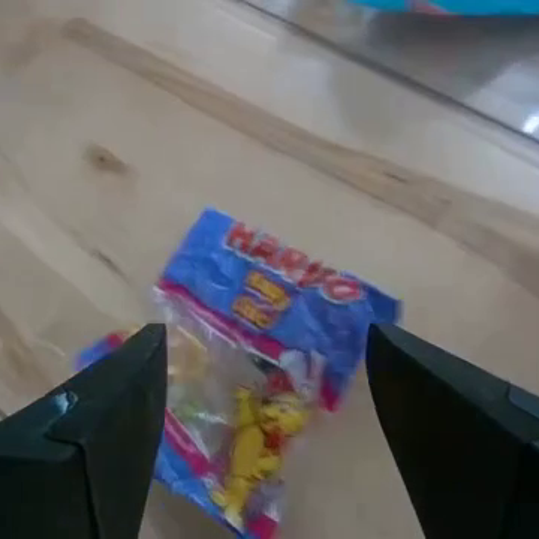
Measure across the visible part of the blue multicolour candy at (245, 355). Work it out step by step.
Real size ≈ 7.1 cm
Opposite edges: (171, 486), (303, 253)
Size in pixels = √((303 − 171)² + (486 − 253)²) = 268 px
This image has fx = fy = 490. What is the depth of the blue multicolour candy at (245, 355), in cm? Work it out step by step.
Depth = focal length × real size ÷ size in pixels = 490 × 7.1 ÷ 268 = 13.0 cm
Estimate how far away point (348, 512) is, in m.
0.119
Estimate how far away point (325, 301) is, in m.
0.130
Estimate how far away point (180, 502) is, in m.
0.126
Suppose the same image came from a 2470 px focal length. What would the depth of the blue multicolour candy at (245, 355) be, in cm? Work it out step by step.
Depth = focal length × real size ÷ size in pixels = 2470 × 7.1 ÷ 268 = 65.4 cm
